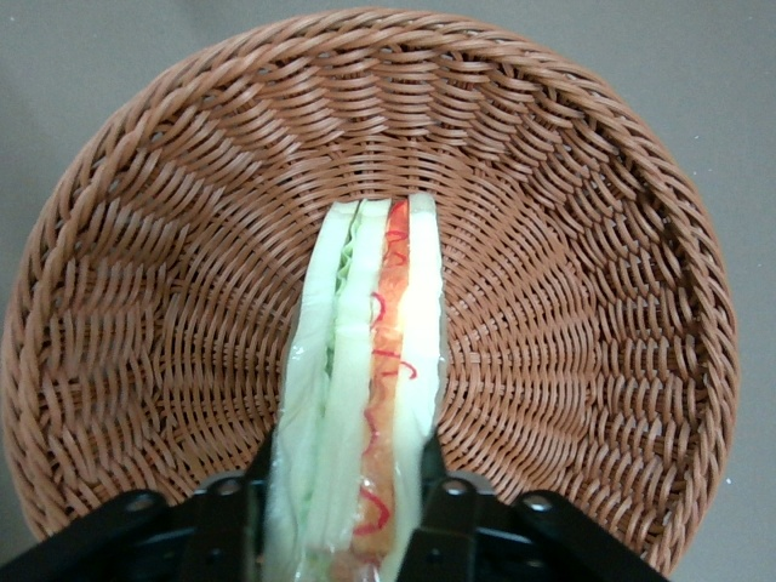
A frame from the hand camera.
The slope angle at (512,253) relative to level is 7 degrees.
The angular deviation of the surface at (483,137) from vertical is 32 degrees.
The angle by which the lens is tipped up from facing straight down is 7 degrees.
